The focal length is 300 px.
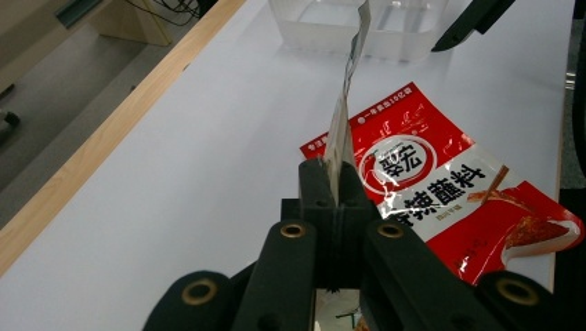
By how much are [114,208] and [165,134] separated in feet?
0.376

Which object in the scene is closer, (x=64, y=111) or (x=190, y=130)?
(x=190, y=130)

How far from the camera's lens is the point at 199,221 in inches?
12.91

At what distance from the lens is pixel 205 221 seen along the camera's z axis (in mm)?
327

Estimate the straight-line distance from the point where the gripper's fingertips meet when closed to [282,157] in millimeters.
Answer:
241

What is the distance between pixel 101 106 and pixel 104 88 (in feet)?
0.437

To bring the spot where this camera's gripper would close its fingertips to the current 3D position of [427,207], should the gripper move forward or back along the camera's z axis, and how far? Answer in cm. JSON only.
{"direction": "forward", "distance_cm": 17.1}

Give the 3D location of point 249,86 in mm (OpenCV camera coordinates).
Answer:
(-63, -114, 429)

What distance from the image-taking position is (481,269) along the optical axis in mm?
237

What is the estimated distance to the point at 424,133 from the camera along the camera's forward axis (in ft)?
1.083

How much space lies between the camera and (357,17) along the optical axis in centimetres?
47.0

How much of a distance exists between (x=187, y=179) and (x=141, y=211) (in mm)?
63

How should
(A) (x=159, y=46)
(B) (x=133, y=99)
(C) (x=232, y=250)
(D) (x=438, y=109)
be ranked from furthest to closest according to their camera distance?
(A) (x=159, y=46), (B) (x=133, y=99), (D) (x=438, y=109), (C) (x=232, y=250)

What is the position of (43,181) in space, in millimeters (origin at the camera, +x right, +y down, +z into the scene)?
(-1053, 66, 1253)

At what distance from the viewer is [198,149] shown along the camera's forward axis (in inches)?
15.10

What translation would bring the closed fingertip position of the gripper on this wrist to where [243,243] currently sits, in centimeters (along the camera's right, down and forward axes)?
(-6.0, 7.2, 19.2)

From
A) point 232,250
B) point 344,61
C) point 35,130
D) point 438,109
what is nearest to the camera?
point 232,250

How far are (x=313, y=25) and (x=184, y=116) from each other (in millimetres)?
218

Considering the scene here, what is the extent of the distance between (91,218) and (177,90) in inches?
8.40

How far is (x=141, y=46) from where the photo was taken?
167.7 centimetres

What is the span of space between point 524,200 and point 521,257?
49 mm

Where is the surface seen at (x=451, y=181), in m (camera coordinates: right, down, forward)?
(0.156, 0.015, 0.296)

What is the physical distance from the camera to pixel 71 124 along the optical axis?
4.661 feet

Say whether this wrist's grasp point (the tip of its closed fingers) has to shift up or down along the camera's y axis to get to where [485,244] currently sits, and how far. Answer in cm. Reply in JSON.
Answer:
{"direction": "down", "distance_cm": 5.7}

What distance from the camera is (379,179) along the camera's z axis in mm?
312

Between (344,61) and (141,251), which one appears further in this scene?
(344,61)

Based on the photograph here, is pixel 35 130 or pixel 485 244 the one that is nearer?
pixel 485 244
